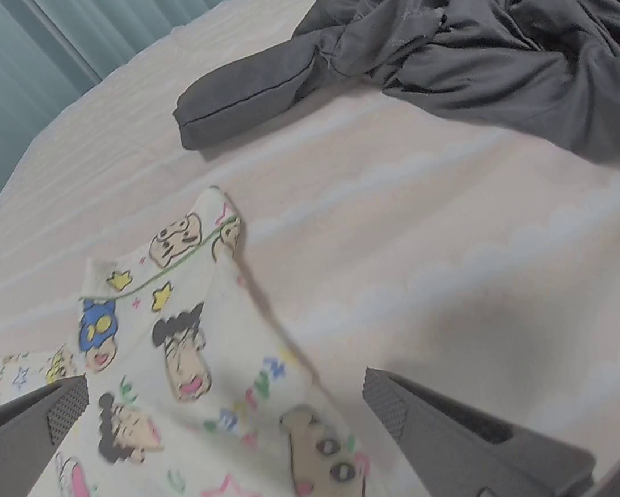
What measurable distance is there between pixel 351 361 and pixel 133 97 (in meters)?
0.631

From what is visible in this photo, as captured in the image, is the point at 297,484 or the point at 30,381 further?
the point at 30,381

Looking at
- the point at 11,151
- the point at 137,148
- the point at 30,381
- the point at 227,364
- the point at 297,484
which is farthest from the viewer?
the point at 11,151

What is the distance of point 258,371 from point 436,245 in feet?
0.374

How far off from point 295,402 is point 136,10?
1399 millimetres

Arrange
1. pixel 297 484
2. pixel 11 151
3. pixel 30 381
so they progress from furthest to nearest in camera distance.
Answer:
1. pixel 11 151
2. pixel 30 381
3. pixel 297 484

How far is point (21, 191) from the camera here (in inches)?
18.90

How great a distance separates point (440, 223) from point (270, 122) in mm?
178

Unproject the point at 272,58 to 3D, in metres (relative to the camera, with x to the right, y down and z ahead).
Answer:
(-0.022, -0.152, 0.209)

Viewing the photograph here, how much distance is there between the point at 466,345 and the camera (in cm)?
13.0

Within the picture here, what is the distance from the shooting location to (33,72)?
77.7cm

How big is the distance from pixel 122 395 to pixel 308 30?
1.088ft

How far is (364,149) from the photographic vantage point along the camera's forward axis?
20.9 centimetres

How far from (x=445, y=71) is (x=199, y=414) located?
0.268 m

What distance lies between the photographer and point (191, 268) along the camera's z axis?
7.78 inches

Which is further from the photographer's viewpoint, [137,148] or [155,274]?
[137,148]

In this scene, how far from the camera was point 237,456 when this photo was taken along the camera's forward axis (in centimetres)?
12.5

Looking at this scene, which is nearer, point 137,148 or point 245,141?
point 245,141

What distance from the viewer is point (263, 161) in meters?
0.236

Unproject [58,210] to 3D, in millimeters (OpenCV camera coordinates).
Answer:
(-375, -56, 331)

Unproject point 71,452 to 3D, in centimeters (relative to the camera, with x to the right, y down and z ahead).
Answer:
(-15.5, 15.3, 13.6)

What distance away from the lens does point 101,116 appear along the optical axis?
0.509 m

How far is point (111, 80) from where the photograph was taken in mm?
708
